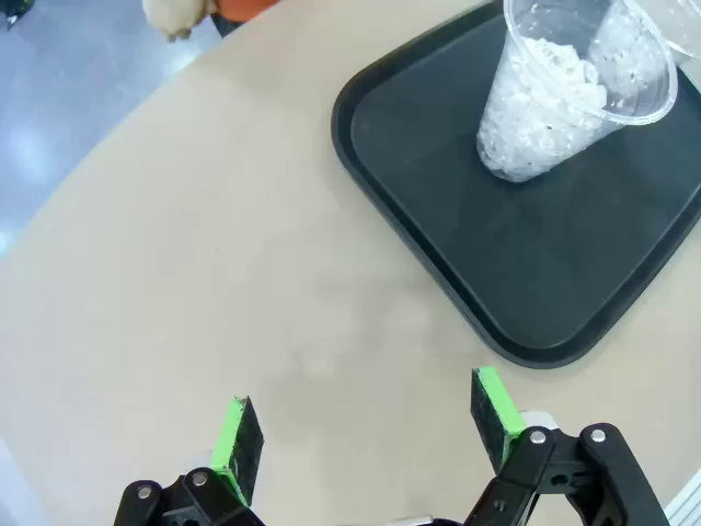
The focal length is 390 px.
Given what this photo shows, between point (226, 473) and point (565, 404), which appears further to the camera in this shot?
point (565, 404)

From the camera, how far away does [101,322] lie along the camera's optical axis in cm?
29.5

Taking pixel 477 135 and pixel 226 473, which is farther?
pixel 477 135

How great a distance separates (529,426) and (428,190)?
8.53 inches

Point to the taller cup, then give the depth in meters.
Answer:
(559, 99), 0.144 meters

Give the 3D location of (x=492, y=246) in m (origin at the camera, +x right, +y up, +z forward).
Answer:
(0.098, 0.029, 0.281)

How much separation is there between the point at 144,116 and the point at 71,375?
249 mm

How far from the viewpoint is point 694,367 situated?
0.263 meters

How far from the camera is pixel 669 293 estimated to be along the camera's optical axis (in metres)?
0.270

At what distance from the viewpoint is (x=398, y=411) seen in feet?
0.908

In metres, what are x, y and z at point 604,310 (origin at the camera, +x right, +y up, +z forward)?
(0.193, -0.021, 0.272)

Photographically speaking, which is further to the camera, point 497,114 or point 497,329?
point 497,329

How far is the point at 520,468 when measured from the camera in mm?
84

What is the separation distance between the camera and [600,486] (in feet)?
0.262

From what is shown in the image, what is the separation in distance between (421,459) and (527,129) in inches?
9.25

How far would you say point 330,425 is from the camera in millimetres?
278

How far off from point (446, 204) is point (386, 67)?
0.399ft

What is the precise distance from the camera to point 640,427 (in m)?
0.263
